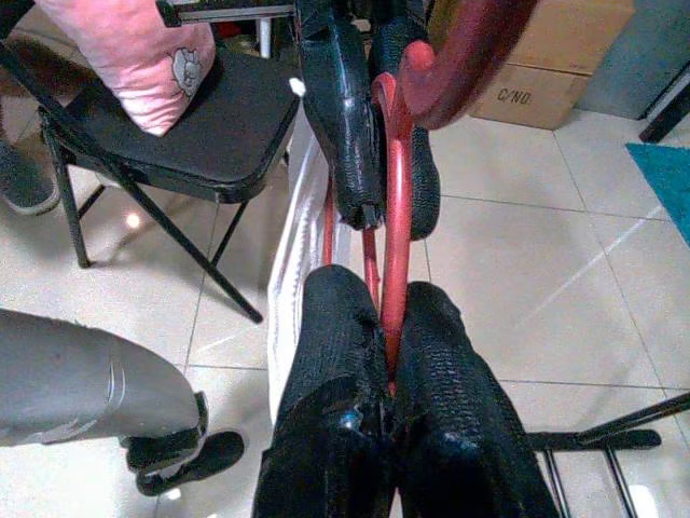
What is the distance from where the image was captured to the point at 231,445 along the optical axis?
0.778 meters

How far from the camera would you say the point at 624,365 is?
1.016 metres

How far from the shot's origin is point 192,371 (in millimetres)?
894

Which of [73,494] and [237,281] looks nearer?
[73,494]

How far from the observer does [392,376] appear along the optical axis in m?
0.077

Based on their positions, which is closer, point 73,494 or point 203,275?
point 73,494

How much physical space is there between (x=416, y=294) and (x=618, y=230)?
4.625ft

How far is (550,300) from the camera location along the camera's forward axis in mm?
1089

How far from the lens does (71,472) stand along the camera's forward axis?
0.774 meters

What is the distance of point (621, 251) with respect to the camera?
121.3cm

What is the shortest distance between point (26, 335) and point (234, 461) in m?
0.564

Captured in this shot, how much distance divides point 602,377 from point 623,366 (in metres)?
0.071

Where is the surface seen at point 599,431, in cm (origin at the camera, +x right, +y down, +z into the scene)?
(48.6, 33.4, 82.4)

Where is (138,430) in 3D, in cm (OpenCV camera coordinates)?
(-19.9, 16.7, 41.3)

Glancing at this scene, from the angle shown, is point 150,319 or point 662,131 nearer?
point 150,319

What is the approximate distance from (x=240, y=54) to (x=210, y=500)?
0.873 metres

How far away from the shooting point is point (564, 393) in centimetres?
95.0

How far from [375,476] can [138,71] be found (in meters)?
0.755

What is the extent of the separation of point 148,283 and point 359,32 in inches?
39.42

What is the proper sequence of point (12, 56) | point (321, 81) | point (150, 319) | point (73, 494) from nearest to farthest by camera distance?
point (321, 81)
point (12, 56)
point (73, 494)
point (150, 319)

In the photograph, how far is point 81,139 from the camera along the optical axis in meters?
0.659

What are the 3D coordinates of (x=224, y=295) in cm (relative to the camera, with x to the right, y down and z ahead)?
(-28.2, 9.1, 100.8)

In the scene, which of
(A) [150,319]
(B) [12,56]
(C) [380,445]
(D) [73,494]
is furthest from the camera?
(A) [150,319]
